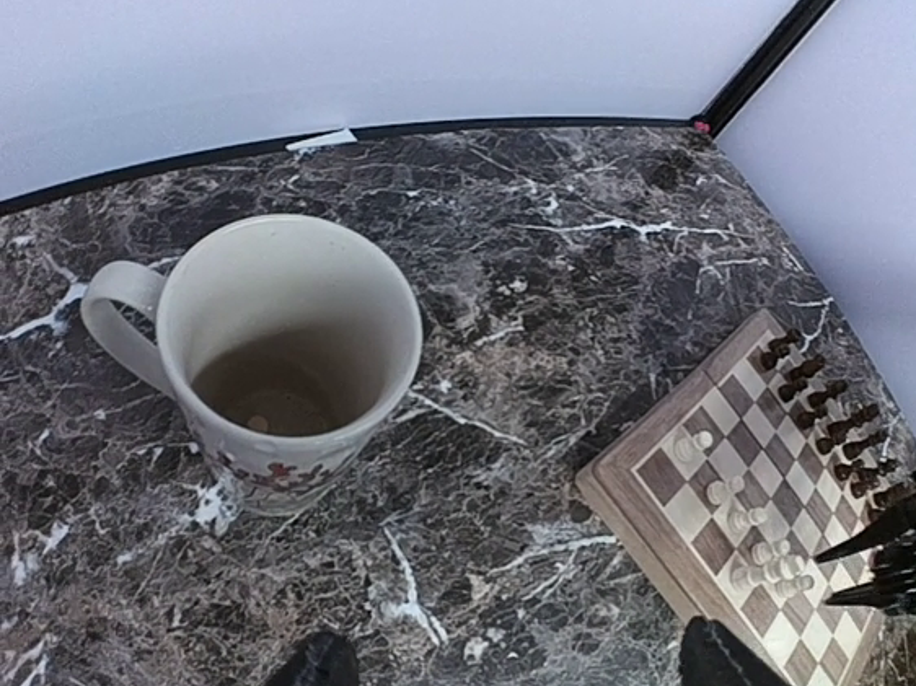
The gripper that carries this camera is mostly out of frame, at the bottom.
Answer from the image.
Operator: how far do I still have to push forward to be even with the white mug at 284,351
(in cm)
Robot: 17.6 cm.
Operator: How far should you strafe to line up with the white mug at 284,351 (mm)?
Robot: About 113 mm left.
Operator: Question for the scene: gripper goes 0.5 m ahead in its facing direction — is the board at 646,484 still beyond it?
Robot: No
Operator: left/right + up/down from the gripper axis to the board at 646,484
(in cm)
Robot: It's 8.5 cm right and 12.7 cm down in the gripper's frame.
